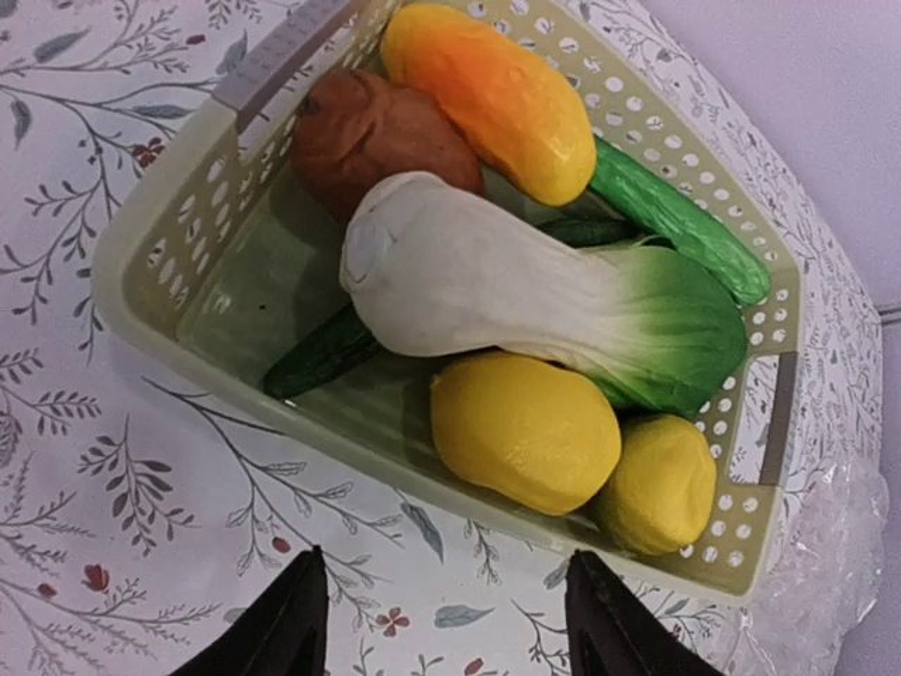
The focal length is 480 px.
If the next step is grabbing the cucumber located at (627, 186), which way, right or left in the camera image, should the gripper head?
Right.

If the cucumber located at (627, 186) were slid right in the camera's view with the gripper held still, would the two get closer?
No.

